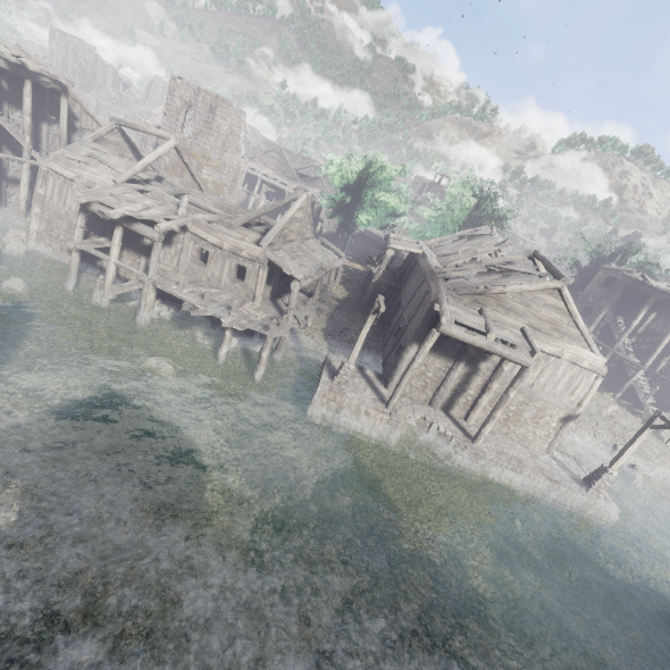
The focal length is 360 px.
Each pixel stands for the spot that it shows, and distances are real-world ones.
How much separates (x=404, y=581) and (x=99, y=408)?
12.1 metres

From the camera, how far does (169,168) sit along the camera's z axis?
34.9 m

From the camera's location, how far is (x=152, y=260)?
60.3 feet

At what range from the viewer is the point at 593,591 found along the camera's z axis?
1358 cm

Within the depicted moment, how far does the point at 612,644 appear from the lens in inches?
463

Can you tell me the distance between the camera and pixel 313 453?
15.1m

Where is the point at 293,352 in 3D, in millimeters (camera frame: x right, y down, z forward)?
(-2476, 1062, 21718)

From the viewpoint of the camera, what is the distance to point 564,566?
14247 millimetres

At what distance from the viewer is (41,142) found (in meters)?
26.5

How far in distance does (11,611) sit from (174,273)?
1593 cm

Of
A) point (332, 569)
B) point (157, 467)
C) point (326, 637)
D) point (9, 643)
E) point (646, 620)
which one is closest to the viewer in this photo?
point (9, 643)

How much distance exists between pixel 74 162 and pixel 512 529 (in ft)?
96.4

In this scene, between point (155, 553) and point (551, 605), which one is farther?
point (551, 605)

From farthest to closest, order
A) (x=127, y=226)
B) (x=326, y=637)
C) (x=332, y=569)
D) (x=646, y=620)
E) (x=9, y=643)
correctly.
(x=127, y=226)
(x=646, y=620)
(x=332, y=569)
(x=326, y=637)
(x=9, y=643)

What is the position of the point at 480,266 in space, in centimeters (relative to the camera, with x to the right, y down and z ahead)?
(792, -372, 1979)

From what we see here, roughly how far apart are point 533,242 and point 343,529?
73.0 meters

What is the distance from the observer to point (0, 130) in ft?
78.3

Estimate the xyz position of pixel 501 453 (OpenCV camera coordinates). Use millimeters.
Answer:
(8329, 5946, 18075)

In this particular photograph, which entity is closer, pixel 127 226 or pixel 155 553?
pixel 155 553

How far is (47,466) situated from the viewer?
10.5 meters

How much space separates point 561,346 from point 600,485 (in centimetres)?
714

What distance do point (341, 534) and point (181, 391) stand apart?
29.2 ft

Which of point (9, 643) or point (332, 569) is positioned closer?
point (9, 643)
